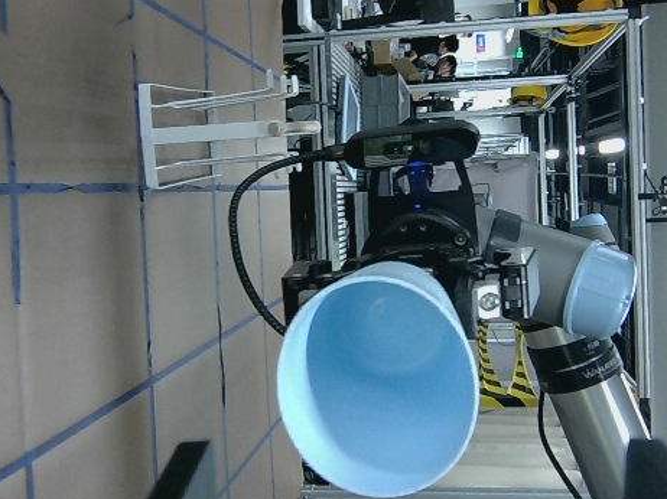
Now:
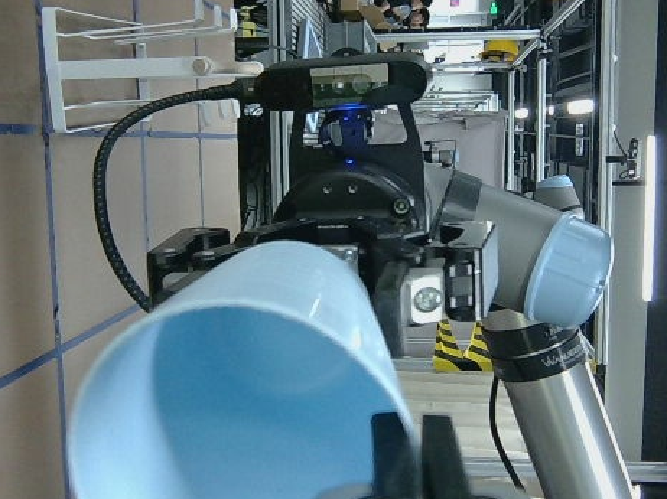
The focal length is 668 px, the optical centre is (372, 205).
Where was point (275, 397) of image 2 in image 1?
[391, 375]
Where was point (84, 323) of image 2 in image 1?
[170, 358]
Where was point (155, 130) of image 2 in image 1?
[223, 184]
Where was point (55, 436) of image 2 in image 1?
[149, 458]
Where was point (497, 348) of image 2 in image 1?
[541, 363]
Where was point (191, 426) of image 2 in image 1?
[341, 389]
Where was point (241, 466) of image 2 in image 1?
[376, 418]
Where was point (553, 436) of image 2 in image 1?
[597, 442]
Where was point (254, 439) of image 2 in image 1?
[382, 401]
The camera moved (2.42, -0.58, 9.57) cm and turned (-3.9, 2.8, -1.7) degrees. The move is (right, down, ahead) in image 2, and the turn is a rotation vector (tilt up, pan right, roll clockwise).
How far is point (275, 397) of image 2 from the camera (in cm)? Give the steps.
In image 1: (391, 375)
Lens distortion: small
With the camera's turn undone = (391, 375) rotated by (3.9, -2.8, 1.7) degrees = (354, 327)
Parallax in x = 354 - 275 = 79 px
Pixels from centre = 354 - 372 = -18 px
Depth = (focal length · move right - pixels from centre · move ahead) / parallax = (668 · 2.42 - (-18) · 9.57) / 79 = (1616.56 - (-172.26)) / 79 = 1788.82 / 79 = 22.6 cm
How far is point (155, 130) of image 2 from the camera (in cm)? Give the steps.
In image 1: (223, 184)
Lens distortion: small
With the camera's turn undone = (223, 184) rotated by (3.9, -2.8, 1.7) degrees = (189, 133)
Parallax in x = 189 - 155 = 34 px
Pixels from centre = 189 - 372 = -183 px
Depth = (focal length · move right - pixels from centre · move ahead) / parallax = (668 · 2.42 - (-183) · 9.57) / 34 = (1616.56 - (-1751.31)) / 34 = 3367.87 / 34 = 99.1 cm
